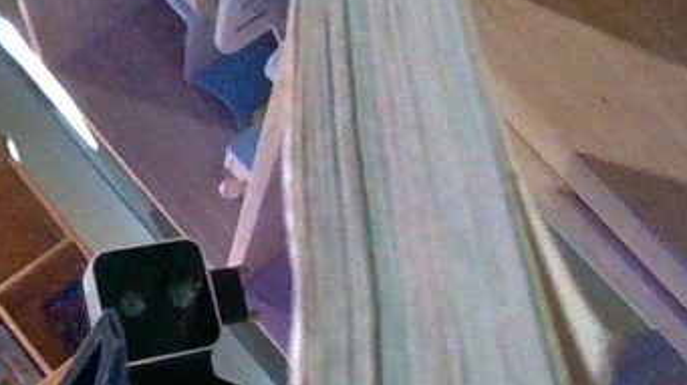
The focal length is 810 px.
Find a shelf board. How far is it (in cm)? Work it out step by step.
Pixel: (164, 130)
Edges: (127, 170), (223, 107)
Apparent size = √((223 - 127)² + (170 - 107)²) = 115 px
Physical size ≈ 13.6 cm
Depth = focal length × physical size / apparent size = 810 × 13.6 / 115 = 95.8 cm
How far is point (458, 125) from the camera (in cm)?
7.2
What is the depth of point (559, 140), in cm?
28.4
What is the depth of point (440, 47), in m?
0.074
